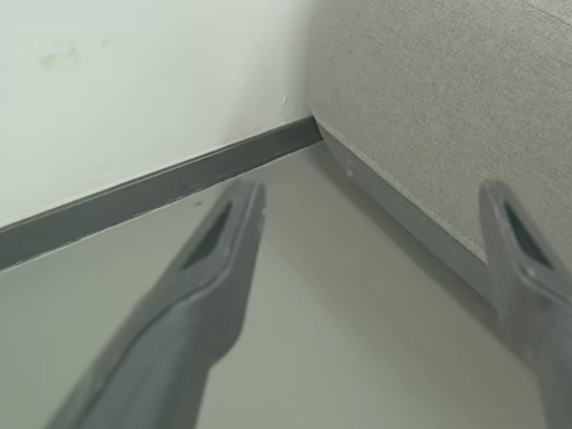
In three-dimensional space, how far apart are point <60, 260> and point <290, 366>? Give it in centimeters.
~27.5 cm
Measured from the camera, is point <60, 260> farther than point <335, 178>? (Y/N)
N
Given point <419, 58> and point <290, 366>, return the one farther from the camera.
Point <290, 366>
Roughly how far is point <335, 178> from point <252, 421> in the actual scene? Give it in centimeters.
~34.4 cm
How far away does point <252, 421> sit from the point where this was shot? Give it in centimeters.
~49.5 cm
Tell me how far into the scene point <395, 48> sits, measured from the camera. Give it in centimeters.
~47.2 cm
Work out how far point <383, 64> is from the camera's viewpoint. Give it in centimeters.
~49.0 cm
